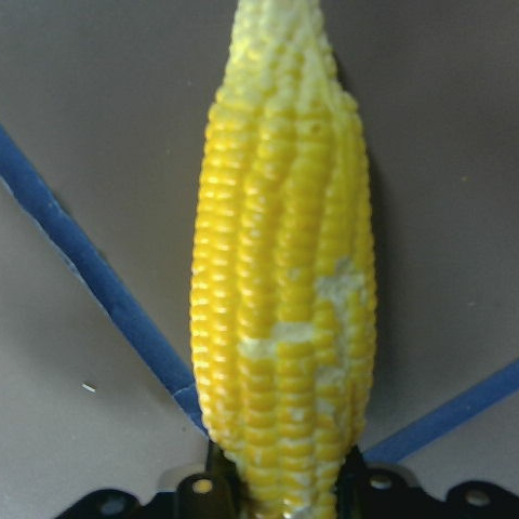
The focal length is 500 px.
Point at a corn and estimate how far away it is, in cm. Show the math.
Position in the image: (283, 297)
Edges: (194, 258), (372, 258)
Span in the image = 372 - 194 = 178 px
Physical span ≈ 4.4 cm
Depth = focal length · physical span / span in the image = 500 · 4.4 / 178 = 12.4 cm
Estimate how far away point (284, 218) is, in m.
0.111
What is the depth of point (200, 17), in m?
0.139
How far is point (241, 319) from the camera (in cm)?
11.5
